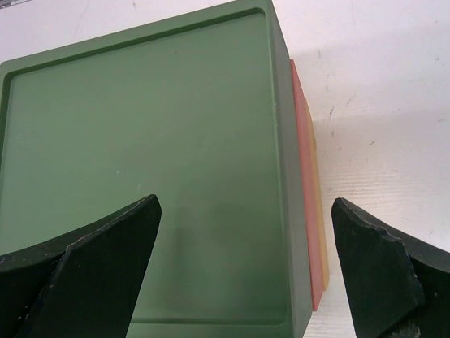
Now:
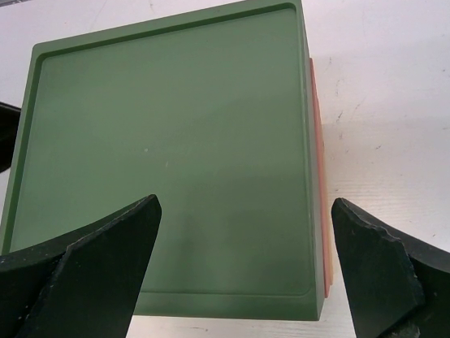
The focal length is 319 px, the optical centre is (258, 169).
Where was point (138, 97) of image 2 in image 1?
[108, 116]
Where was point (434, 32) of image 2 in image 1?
[427, 19]
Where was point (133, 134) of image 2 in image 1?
[104, 155]
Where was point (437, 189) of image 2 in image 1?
[433, 184]
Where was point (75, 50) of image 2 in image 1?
[43, 67]
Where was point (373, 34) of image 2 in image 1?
[363, 24]
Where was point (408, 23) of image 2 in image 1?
[399, 11]
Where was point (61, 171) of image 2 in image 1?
[34, 195]
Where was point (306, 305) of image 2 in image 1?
[284, 336]
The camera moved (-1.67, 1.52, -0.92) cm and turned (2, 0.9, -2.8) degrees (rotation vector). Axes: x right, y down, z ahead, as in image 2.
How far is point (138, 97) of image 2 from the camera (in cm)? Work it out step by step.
Same point in image 1: (108, 116)
Lens distortion: small
With the camera's turn undone = (108, 116) rotated by (-2, -0.9, 2.8) degrees = (105, 120)
Shift in x = 105 - 138 = -33 px
Pixels from centre = 105 - 258 = -153 px
Depth = (focal length * move right - pixels from centre * move ahead) / shift = (319 * (-1.67) - (-153) * (-0.92)) / (-33) = (-532.73 - 140.76) / (-33) = -673.49 / (-33) = 20.4 cm
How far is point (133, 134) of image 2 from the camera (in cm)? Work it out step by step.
Same point in image 1: (104, 155)
Lens distortion: small
With the camera's turn undone = (104, 155) rotated by (-2, -0.9, 2.8) degrees = (99, 158)
Shift in x = 99 - 133 = -34 px
Pixels from centre = 99 - 258 = -159 px
Depth = (focal length * move right - pixels from centre * move ahead) / shift = (319 * (-1.67) - (-159) * (-0.92)) / (-34) = (-532.73 - 146.28) / (-34) = -679.01 / (-34) = 20.0 cm
